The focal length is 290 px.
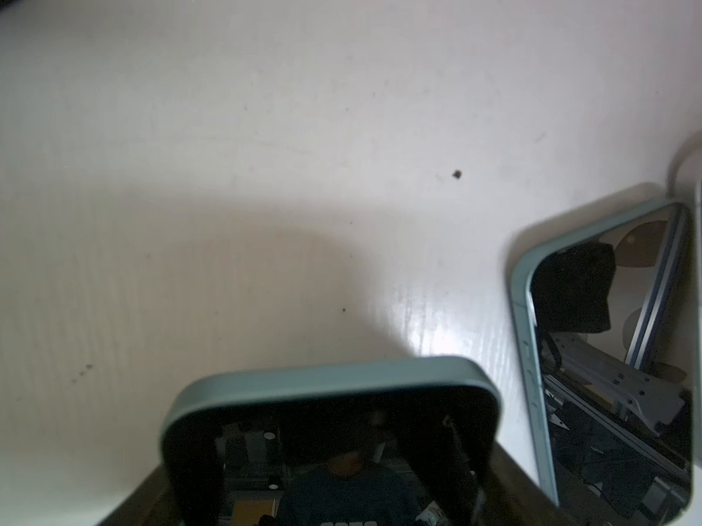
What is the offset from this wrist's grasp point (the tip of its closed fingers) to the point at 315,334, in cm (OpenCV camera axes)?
(-0.8, -2.9, 0.3)

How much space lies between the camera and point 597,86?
0.102m

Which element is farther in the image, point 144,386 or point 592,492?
point 592,492

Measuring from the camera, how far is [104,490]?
0.092m

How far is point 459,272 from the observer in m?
0.104

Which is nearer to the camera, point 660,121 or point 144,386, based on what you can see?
point 144,386

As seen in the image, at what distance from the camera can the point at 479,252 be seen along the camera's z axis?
10.4cm

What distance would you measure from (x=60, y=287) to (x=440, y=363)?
0.102 m

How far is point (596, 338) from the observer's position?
0.112m

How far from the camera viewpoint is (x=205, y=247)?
0.085 m

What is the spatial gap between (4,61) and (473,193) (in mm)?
131

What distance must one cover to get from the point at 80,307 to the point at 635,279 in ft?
0.603

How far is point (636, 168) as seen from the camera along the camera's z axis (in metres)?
0.112

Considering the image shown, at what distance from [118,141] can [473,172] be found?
0.342 feet

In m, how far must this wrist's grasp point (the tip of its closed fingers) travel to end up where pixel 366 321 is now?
0.034

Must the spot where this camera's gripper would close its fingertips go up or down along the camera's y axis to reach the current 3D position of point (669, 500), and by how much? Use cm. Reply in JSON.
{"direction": "down", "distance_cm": 5.2}

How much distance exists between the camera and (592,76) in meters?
0.101

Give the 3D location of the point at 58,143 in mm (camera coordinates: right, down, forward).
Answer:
(-76, -29, 74)

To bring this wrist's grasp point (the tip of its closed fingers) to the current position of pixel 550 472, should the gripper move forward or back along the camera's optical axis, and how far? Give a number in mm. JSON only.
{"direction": "forward", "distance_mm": 28}

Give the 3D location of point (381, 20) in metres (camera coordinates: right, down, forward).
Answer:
(0.009, -0.065, 0.085)

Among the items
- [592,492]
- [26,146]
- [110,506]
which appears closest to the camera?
[26,146]

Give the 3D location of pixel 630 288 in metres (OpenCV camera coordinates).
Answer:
(0.103, 0.009, 0.111)

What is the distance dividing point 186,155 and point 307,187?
0.112 feet

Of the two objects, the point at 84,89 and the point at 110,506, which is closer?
the point at 84,89

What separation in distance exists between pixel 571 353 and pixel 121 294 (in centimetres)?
15.2

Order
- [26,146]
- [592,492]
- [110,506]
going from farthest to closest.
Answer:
[592,492] > [110,506] > [26,146]

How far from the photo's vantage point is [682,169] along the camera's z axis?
0.112 m
